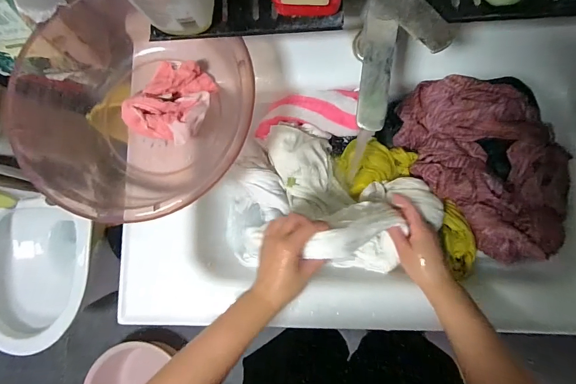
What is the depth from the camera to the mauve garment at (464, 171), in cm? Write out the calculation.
Opposite edges: (421, 82), (563, 244)
Actual size across the line of sight: about 33.6 cm
Size in the image = sqrt((563 - 421)^2 + (244 - 82)^2) = 215 px
Focal length: about 340 px
Distance from the camera = focal length * actual size / size in the image = 340 * 33.6 / 215 = 53.1 cm
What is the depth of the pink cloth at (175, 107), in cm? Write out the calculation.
Opposite edges: (200, 63), (133, 131)
Actual size across the line of sight: about 15.3 cm
Size in the image = sqrt((200 - 133)^2 + (131 - 63)^2) = 95 px
Distance from the camera = focal length * actual size / size in the image = 340 * 15.3 / 95 = 54.8 cm
